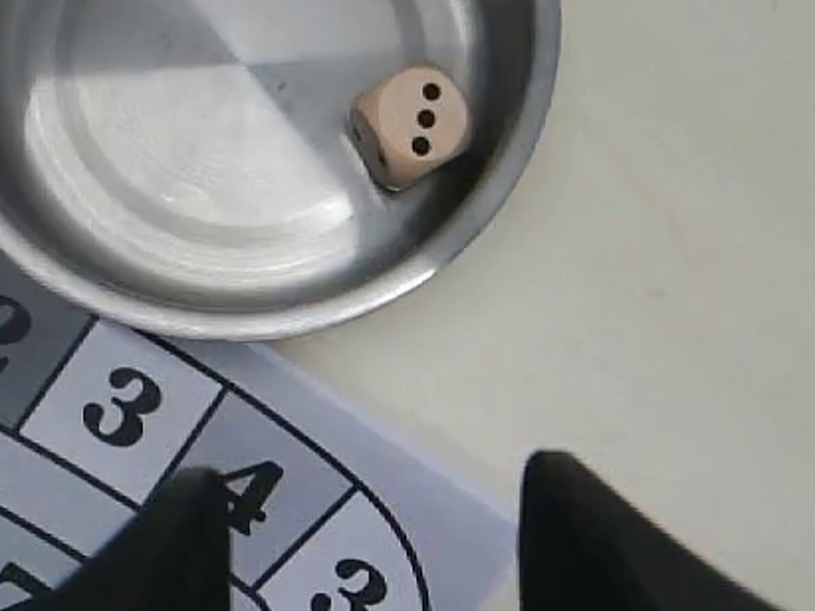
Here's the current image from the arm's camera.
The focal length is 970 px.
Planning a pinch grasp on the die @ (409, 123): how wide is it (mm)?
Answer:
36
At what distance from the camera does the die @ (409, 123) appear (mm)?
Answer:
279
